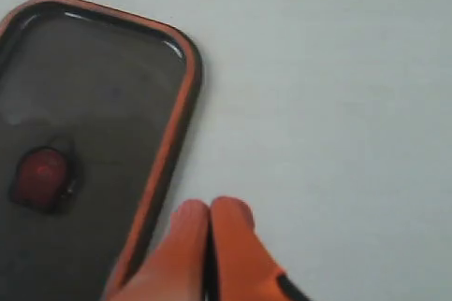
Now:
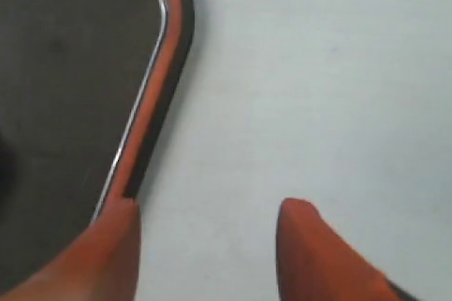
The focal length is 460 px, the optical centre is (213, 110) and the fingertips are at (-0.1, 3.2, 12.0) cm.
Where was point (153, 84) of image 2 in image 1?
[178, 103]
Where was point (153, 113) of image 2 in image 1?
[178, 125]
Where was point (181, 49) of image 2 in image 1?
[195, 83]
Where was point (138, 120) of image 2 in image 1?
[169, 130]
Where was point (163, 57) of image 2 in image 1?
[183, 87]
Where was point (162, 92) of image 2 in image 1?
[183, 111]
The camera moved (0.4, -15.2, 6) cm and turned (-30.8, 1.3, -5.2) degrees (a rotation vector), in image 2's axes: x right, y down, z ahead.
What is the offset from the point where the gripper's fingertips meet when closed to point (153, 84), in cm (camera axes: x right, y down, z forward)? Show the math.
Match in image 1: (178, 103)
Lens distortion: small
Without the rotation = (178, 103) rotated by (30.8, -1.3, 5.2) degrees = (174, -178)
Shift in y = -178 - 84 = -262 px
Pixels from centre = -178 - 110 = -288 px
Depth = (focal length × move down - pixels from centre × move ahead) / shift = (460 × (-15.2) - (-288) × 6) / (-262) = (-6992 - (-1728)) / (-262) = -5264 / (-262) = 20.1 cm
Right of the camera = (x - centre x) × depth / focal length = (153 - 213) × 20.1 / 460 = -2.6 cm
Down from the camera = (y - centre y) × depth / focal length = (84 - 110) × 20.1 / 460 = -1.1 cm
From the fingertips = (right, down, depth) - fingertips = (-2.6, -1.1, 20.1) - (-0.1, 3.2, 12.0) = (-2.5, -4.3, 8.1) cm
Would the fingertips close on that exact spot? no
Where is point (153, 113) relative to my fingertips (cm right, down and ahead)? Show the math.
Match in image 1: (178, 125)
Lens distortion: small
Without the rotation = (178, 125) rotated by (30.8, -1.3, 5.2) degrees = (173, -149)
Shift in y = -149 - 113 = -262 px
Pixels from centre = -149 - 110 = -259 px
Depth = (focal length × move down - pixels from centre × move ahead) / shift = (460 × (-15.2) - (-259) × 6) / (-262) = (-6992 - (-1554)) / (-262) = -5438 / (-262) = 20.8 cm
Right of the camera = (x - centre x) × depth / focal length = (153 - 213) × 20.8 / 460 = -2.7 cm
Down from the camera = (y - centre y) × depth / focal length = (113 - 110) × 20.8 / 460 = 0.1 cm
From the fingertips = (right, down, depth) - fingertips = (-2.7, 0.1, 20.8) - (-0.1, 3.2, 12.0) = (-2.6, -3.1, 8.8) cm
Would the fingertips close on that exact spot? no
